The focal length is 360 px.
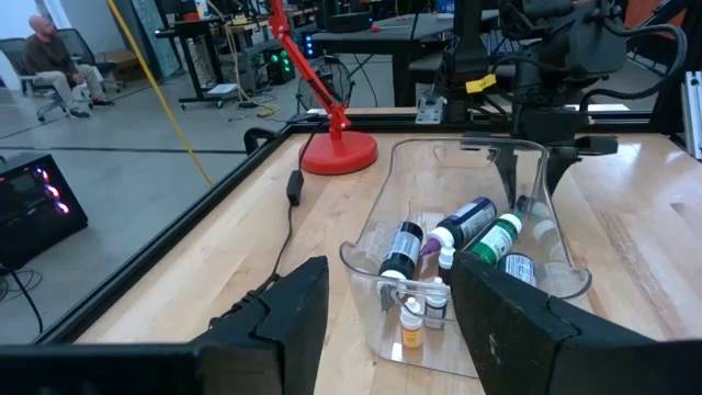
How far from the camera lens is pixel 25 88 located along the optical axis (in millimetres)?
4404

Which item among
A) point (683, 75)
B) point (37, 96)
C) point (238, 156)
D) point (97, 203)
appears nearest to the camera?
point (683, 75)

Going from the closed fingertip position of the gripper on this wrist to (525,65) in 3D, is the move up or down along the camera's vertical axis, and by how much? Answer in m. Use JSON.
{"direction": "up", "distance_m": 0.184}

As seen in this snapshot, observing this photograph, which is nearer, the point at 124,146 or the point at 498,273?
the point at 498,273

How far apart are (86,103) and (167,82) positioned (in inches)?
43.00

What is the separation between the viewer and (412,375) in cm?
28.2

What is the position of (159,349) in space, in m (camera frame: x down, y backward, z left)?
(0.015, -0.035, 0.019)

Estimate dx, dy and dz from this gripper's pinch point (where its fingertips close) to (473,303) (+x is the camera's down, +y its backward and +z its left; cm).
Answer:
(0.6, 2.1, -2.0)

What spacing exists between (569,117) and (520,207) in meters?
0.113

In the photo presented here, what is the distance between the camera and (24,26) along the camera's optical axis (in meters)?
4.332

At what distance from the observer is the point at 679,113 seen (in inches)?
23.09

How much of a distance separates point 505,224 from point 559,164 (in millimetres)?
120

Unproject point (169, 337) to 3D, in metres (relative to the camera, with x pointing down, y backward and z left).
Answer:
(0.130, -0.337, 0.177)

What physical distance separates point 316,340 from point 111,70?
21.004 ft

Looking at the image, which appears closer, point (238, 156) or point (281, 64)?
point (238, 156)

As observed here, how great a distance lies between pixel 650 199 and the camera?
1.496ft

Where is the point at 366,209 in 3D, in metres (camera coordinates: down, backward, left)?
(0.011, -0.501, -0.018)

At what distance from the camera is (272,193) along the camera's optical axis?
0.563m

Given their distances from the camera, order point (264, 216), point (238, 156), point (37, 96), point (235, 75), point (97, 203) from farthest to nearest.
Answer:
1. point (37, 96)
2. point (235, 75)
3. point (238, 156)
4. point (97, 203)
5. point (264, 216)

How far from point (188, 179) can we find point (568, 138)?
258.4 centimetres

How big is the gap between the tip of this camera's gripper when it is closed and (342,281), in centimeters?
28.3

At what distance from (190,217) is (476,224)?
0.386m

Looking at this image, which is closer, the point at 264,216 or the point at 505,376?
the point at 505,376

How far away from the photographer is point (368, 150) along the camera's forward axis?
0.616 m

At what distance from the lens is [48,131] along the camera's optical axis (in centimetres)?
396.8

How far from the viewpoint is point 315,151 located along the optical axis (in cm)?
63.2

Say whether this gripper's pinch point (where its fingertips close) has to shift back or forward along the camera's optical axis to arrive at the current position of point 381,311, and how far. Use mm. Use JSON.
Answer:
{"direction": "forward", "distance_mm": 164}
